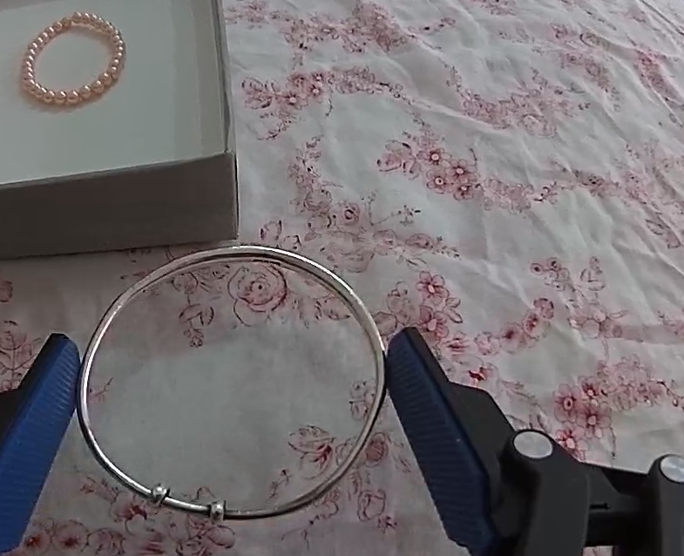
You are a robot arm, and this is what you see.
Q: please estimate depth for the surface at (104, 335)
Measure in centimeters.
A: The surface at (104, 335) sits about 13.5 centimeters away.
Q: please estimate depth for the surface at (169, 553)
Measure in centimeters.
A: The surface at (169, 553) sits about 10.7 centimeters away.
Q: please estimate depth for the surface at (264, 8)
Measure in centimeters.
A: The surface at (264, 8) sits about 23.9 centimeters away.
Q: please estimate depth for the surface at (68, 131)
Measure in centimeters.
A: The surface at (68, 131) sits about 17.5 centimeters away.
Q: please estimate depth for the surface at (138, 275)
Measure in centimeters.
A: The surface at (138, 275) sits about 14.7 centimeters away.
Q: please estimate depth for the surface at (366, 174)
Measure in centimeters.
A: The surface at (366, 174) sits about 17.9 centimeters away.
